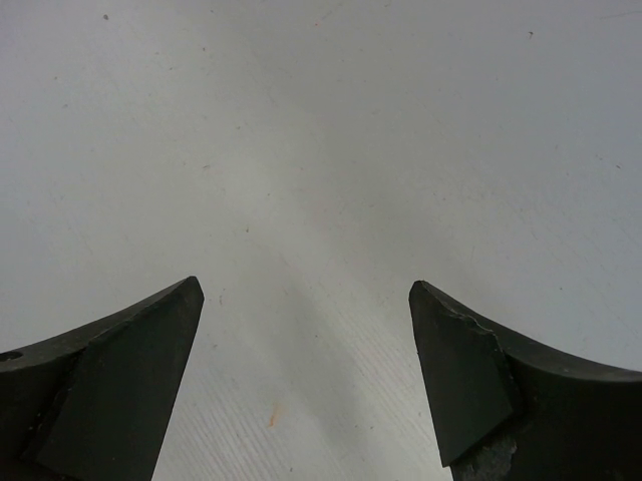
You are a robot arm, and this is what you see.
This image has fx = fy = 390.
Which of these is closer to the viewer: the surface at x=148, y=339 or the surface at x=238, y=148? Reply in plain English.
The closer one is the surface at x=148, y=339.
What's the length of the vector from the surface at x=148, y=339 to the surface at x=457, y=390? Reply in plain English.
Roughly 3 inches in a straight line.
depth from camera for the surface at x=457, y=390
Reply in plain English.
4 inches from the camera.
